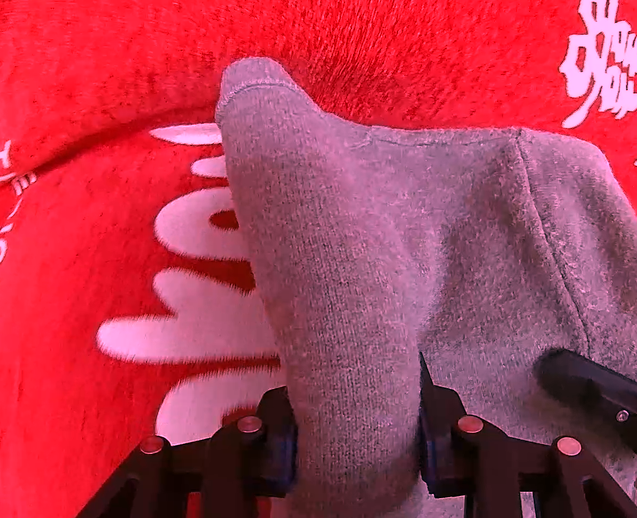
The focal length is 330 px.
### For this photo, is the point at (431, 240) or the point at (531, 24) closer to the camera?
The point at (431, 240) and the point at (531, 24) differ in depth, and the closer of them is the point at (431, 240).

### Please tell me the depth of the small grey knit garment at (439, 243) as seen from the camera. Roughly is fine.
The distance from the camera to the small grey knit garment at (439, 243) is 6 inches.

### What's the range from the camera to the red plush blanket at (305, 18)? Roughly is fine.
Along the camera's viewing axis, the red plush blanket at (305, 18) is 6 inches out.

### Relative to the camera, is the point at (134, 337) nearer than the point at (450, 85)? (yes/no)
yes

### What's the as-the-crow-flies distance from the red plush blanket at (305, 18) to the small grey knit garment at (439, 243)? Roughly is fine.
The distance from the red plush blanket at (305, 18) to the small grey knit garment at (439, 243) is 6 inches.

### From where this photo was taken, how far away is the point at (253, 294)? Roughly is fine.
The point at (253, 294) sits 8 inches from the camera.

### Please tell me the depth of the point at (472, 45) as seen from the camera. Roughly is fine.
Seen from the camera, the point at (472, 45) lies at a depth of 7 inches.

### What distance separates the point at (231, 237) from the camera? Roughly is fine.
The point at (231, 237) appears at a camera distance of 9 inches.

